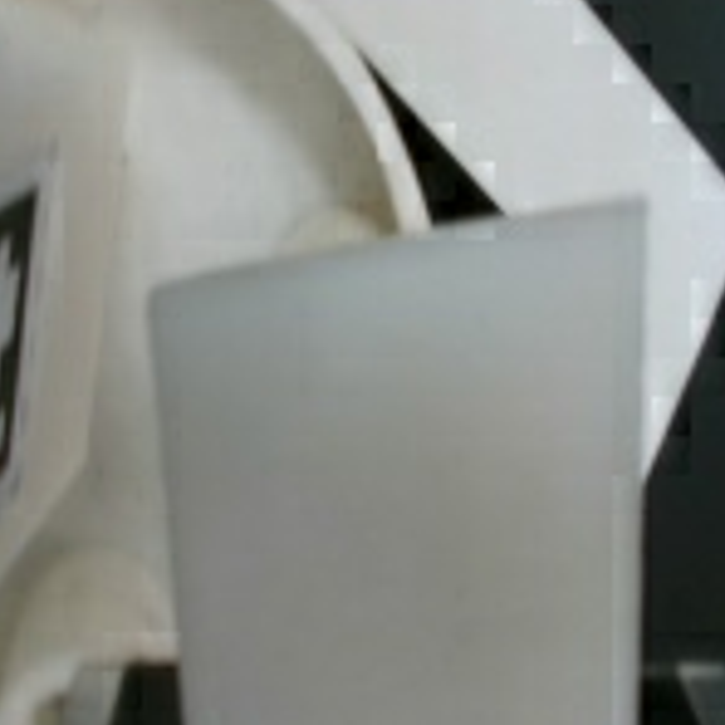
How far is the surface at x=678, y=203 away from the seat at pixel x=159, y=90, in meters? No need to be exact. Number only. 0.09
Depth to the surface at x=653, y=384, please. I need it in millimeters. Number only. 129
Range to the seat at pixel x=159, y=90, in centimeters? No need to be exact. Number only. 13
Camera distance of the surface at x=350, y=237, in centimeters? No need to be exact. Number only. 13
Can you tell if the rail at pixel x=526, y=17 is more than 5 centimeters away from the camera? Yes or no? Yes
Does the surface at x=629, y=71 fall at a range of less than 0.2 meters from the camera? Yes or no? Yes
